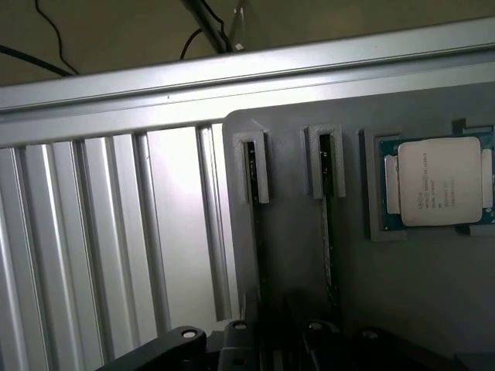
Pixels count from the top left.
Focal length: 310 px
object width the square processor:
4 cm
